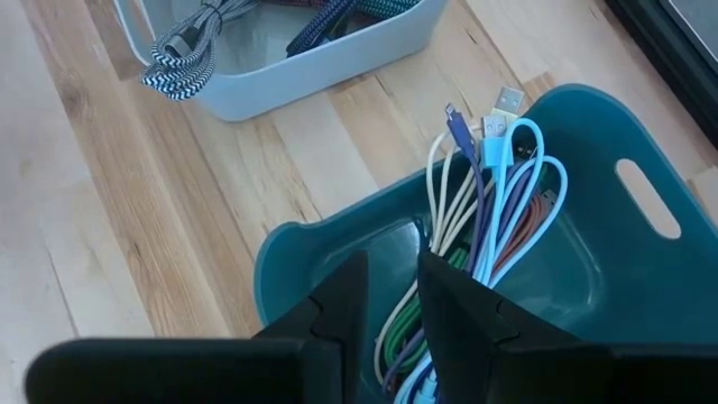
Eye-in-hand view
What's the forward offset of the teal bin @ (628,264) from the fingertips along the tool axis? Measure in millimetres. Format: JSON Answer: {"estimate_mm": 91}
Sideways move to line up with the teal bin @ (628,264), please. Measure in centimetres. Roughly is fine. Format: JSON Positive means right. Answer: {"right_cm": 15}
